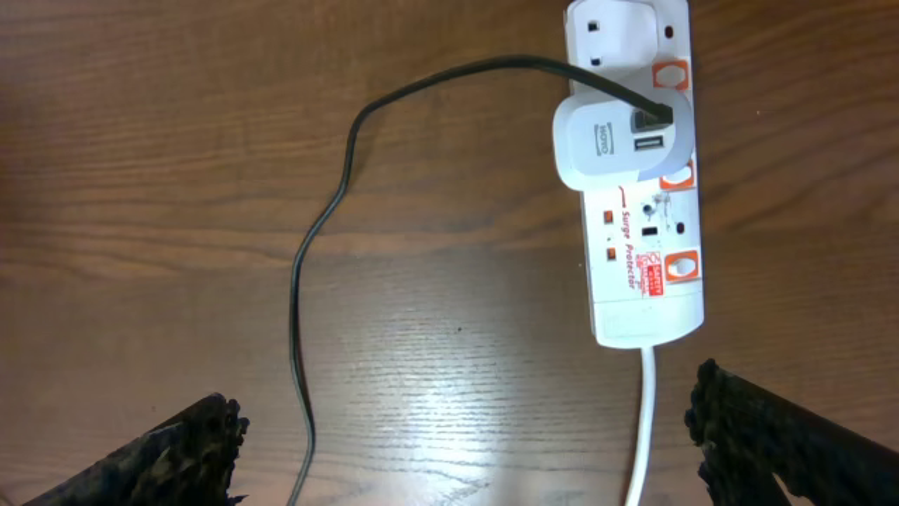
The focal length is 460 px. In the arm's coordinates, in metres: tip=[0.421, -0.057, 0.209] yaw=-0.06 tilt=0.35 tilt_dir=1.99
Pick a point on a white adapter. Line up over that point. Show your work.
White adapter: pixel (611, 141)
Spot straight below the gripper: (499, 263)
Offset right in the picture ≈ 0.058 m
Offset up in the picture ≈ 0.074 m
Picture right, in the arm's axes = (cos(yaw), sin(yaw)) = (cos(-0.06), sin(-0.06)) = (0.998, -0.060)
Picture up, in the arm's axes = (-sin(yaw), cos(yaw)) = (0.060, 0.998)
Move = offset right × picture right + offset up × picture up = 0.058 × (0.998, -0.060) + 0.074 × (0.060, 0.998) = (0.062, 0.070) m
New position = tip + move = (0.421, -0.057) + (0.062, 0.070) = (0.483, 0.013) m
Distance to move = √(0.062² + 0.070²) = 0.094 m
Lined up to begin with (within 0.02 m)? 0.094 ≥ 0.02, so no
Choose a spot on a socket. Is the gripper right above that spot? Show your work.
Socket: pixel (639, 267)
Spot straight below the gripper: (499, 263)
Offset right in the picture ≈ 0.083 m
Offset up in the picture ≈ 0.004 m
Picture right, in the arm's axes = (cos(yaw), sin(yaw)) = (cos(-0.06), sin(-0.06)) = (0.998, -0.060)
Picture up, in the arm's axes = (-sin(yaw), cos(yaw)) = (0.060, 0.998)
Move = offset right × picture right + offset up × picture up = 0.083 × (0.998, -0.060) + 0.004 × (0.060, 0.998) = (0.083, -0.001) m
New position = tip + move = (0.421, -0.057) + (0.083, -0.001) = (0.504, -0.058) m
Distance to move = √(0.083² + (-0.001)²) = 0.083 m
Lined up (within 0.02 m)? 0.083 ≥ 0.02, so no
